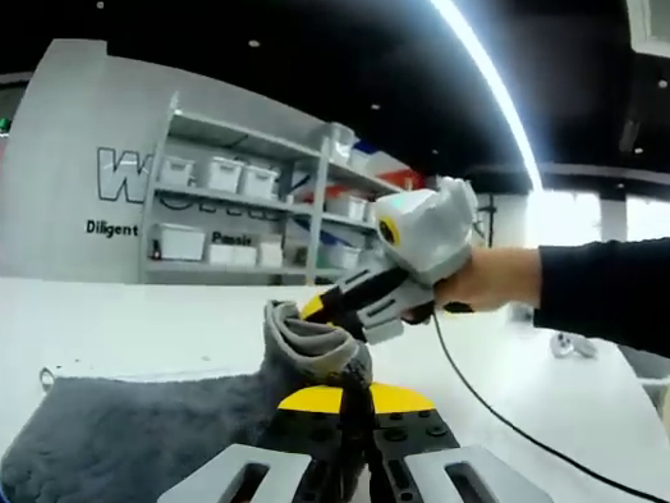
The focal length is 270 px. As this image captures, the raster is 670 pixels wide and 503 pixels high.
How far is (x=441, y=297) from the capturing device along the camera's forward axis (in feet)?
0.781

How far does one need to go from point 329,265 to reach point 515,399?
9.698 feet

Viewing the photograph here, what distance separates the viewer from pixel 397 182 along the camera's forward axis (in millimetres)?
4704

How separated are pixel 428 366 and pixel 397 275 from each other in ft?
0.767

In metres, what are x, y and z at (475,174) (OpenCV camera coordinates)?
(2.864, -1.623, 4.942)

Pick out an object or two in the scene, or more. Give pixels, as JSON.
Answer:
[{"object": "white desk", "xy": [93, 328]}, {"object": "grey towel", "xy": [133, 438]}]

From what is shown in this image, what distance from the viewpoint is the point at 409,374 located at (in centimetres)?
36.4

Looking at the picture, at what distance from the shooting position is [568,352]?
1.247ft

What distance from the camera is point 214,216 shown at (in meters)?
2.485

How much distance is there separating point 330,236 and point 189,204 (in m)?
1.889

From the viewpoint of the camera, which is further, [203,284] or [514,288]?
[203,284]

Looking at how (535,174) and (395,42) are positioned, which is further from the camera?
(535,174)

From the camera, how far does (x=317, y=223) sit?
2.546 meters

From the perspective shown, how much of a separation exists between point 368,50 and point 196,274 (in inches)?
105.59

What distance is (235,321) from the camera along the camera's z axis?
0.535m

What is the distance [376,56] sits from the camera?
2.169 metres

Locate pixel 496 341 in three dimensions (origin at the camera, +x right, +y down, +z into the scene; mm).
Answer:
(376, 207, 529)

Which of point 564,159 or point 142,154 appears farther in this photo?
point 564,159
